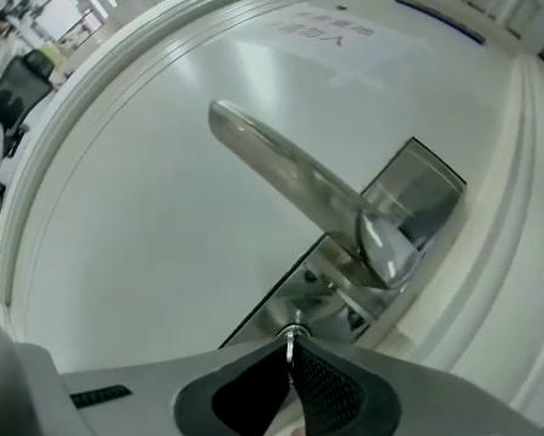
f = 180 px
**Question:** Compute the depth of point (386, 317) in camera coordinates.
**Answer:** 9.7 cm.

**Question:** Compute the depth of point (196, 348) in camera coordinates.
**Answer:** 12.1 cm.

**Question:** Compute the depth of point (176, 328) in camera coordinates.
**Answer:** 13.0 cm.

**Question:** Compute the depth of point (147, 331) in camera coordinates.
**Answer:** 13.4 cm.

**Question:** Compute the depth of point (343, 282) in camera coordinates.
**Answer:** 10.7 cm.

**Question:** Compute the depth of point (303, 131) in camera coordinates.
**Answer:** 16.3 cm.

